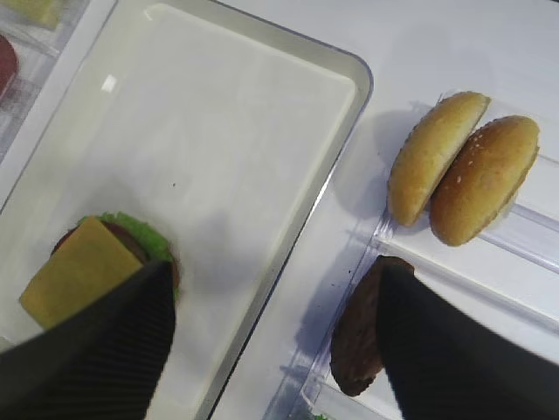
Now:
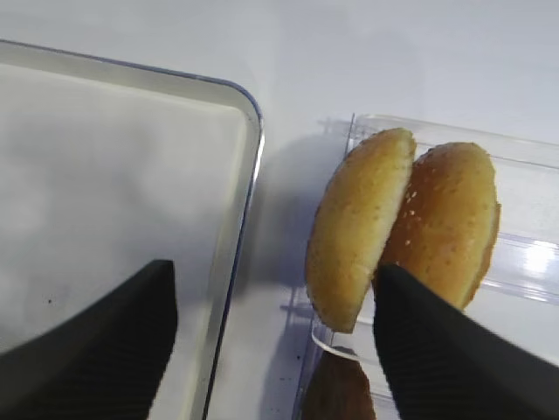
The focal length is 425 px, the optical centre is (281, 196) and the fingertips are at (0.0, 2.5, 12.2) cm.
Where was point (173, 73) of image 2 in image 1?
[317, 41]
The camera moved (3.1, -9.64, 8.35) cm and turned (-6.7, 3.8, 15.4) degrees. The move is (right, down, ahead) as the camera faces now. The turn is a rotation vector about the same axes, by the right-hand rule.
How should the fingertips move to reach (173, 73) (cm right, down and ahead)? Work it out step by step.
Match in image 1: (317, 41)
Lens distortion: small
With the camera's turn undone = (317, 41) rotated by (6.7, -3.8, -15.4) degrees = (239, -18)
Disparity in y = -18 - 73 = -91 px
Pixels from centre = -18 - 196 = -214 px
Depth = (focal length * move down - pixels from centre * move ahead) / disparity = (425 * (-9.64) - (-214) * 8.35) / (-91) = (-4097 - (-1786.9)) / (-91) = -2310.1 / (-91) = 25.4 cm
Right of the camera = (x - centre x) * depth / focal length = (173 - 281) * 25.4 / 425 = -6.5 cm
Down from the camera = (y - centre y) * depth / focal length = (73 - 196) * 25.4 / 425 = -7.4 cm
From the fingertips = (right, down, depth) - fingertips = (-6.5, -7.4, 25.4) - (0.0, 2.5, 12.2) = (-6.5, -9.9, 13.2) cm
Between the fingers? no
